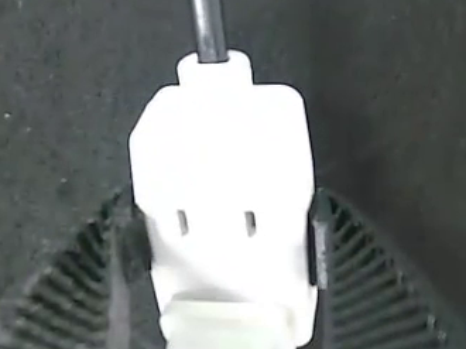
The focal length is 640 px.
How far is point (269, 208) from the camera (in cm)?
11.6
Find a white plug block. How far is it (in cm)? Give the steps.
Location: (218, 143)
Endpoints: (141, 209), (308, 205)
Size in pixels = √((308 - 141)² + (209 - 205)²) = 167 px
Physical size ≈ 3.1 cm
Distance from the camera = focal length × physical size / size in pixels = 640 × 3.1 / 167 = 11.9 cm
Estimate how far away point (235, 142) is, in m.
0.114
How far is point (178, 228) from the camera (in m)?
0.118
